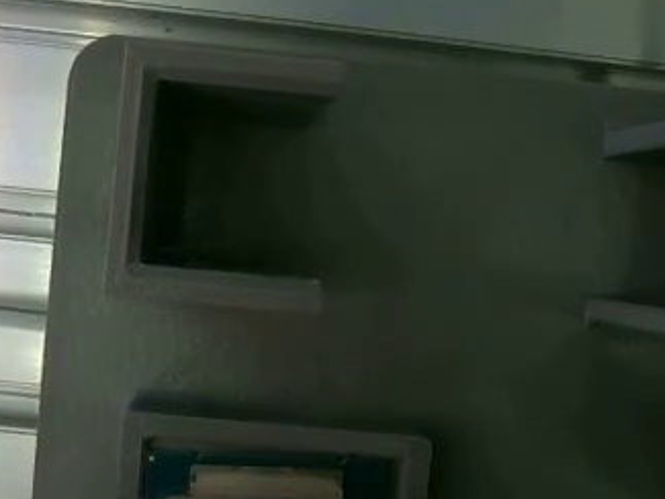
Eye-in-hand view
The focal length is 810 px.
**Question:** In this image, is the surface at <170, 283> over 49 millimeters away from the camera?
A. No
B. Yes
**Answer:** B

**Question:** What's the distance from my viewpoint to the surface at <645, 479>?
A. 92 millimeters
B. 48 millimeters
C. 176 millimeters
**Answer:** C

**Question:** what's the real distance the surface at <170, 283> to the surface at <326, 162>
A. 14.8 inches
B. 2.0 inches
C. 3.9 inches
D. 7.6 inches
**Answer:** B

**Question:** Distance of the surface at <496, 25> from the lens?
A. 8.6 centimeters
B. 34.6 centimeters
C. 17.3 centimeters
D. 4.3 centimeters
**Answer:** C

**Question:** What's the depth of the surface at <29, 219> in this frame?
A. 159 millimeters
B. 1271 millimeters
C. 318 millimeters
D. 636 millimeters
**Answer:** A

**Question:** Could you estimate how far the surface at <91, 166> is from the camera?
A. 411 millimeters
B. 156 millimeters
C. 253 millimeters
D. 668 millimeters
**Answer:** B

